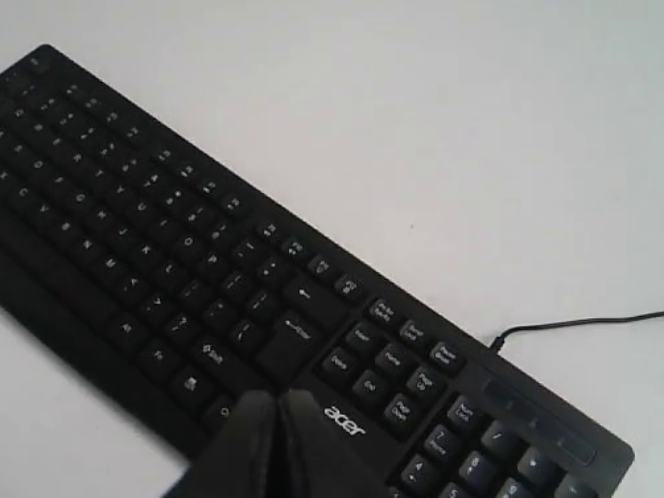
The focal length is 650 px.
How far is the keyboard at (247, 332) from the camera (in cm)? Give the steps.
Actual span ≈ 14.3 cm
Edges: (171, 443), (317, 231)
Span in the image = sqrt((317 - 171)^2 + (443 - 231)^2) = 257 px
Distance from the camera = focal length * actual span / span in the image = 650 * 14.3 / 257 = 36.2 cm
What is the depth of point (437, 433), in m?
0.32
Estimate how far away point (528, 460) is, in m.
0.31
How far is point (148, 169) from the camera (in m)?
0.39
